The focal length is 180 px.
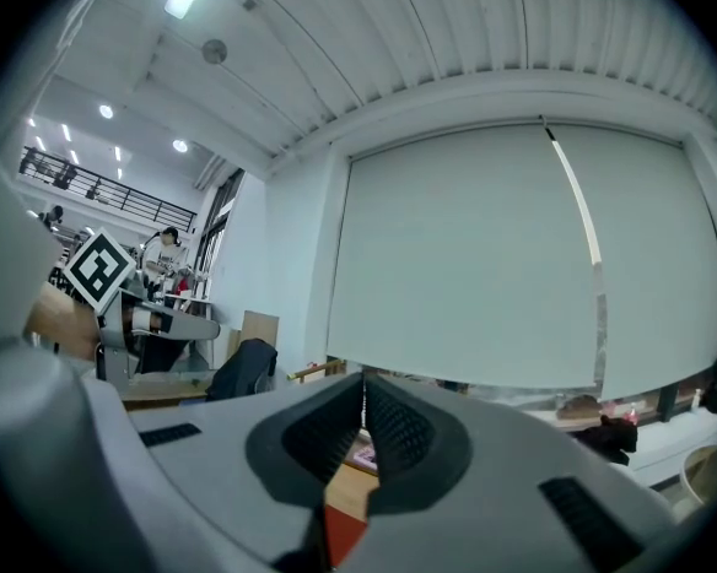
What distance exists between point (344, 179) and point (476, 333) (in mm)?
1613

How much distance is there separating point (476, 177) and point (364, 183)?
898 mm

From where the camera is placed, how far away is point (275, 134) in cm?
163.3

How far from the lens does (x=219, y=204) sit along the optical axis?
4.641 metres

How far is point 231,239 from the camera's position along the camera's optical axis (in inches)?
93.52

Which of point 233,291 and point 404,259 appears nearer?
point 404,259

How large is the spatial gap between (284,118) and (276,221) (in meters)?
1.106

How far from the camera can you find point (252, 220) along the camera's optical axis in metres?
2.076

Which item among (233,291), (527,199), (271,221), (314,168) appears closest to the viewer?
(527,199)

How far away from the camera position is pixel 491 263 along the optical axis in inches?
34.32

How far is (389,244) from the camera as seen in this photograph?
4.036 feet

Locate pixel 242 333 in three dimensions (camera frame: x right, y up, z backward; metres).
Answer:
(-1.176, -0.474, -1.688)

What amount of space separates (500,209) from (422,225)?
49.2 centimetres

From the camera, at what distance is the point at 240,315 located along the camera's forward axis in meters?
1.808

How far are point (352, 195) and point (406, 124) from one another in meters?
0.771

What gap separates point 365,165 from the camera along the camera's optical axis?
1497 millimetres

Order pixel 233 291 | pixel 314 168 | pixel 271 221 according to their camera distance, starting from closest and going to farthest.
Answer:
pixel 314 168, pixel 271 221, pixel 233 291

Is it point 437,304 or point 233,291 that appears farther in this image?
point 233,291

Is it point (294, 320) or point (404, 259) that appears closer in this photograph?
point (404, 259)

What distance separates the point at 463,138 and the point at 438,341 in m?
1.485

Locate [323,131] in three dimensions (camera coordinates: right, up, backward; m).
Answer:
(-0.363, 1.522, -1.488)

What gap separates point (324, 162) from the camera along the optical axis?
4.970 ft

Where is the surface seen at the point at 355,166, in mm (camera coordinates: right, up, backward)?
(-39, 1139, -1561)
